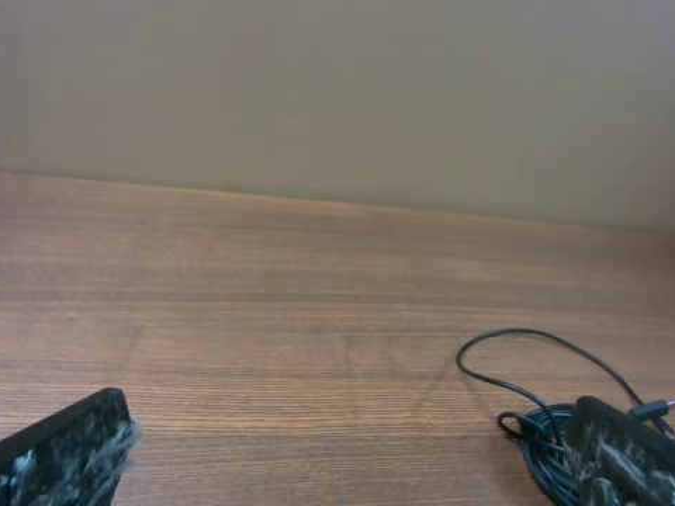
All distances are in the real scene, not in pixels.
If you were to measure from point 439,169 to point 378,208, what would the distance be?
102 mm

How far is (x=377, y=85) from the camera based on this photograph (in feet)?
1.869

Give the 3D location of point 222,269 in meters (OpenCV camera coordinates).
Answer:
(-0.112, 0.016, 0.451)

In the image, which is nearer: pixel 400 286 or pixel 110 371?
pixel 110 371

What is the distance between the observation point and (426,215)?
2.086ft

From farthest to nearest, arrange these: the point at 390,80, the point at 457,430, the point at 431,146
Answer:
the point at 431,146
the point at 390,80
the point at 457,430

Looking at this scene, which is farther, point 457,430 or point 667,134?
point 667,134

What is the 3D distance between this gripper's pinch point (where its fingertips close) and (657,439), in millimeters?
55

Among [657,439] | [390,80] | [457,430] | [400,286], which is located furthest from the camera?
[390,80]

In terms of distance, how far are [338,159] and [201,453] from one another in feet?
1.402

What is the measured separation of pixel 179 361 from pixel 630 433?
1.035ft

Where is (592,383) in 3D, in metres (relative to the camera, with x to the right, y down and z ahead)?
(0.218, 0.111, 0.377)

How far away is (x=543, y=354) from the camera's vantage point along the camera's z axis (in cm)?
40.1

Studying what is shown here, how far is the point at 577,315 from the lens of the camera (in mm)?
467

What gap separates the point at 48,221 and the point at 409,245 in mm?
396

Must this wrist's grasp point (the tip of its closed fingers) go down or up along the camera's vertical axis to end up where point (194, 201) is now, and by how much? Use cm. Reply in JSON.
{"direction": "up", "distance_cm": 9.8}

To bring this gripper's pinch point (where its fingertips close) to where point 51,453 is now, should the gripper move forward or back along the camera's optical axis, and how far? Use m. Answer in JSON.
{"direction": "back", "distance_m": 0.023}

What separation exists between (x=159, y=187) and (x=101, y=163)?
0.077 meters

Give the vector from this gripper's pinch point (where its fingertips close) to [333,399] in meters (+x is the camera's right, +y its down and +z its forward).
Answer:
(-0.005, 0.071, 0.231)

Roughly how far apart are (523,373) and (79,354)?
346mm

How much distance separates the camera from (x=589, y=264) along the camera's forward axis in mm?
575

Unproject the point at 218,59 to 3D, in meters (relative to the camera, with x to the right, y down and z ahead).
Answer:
(-0.139, -0.227, 0.540)

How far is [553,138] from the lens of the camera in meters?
0.626

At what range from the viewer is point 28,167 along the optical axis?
585 millimetres

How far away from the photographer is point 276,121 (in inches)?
22.98

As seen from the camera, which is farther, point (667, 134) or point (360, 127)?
point (667, 134)

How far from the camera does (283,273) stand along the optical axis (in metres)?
0.461
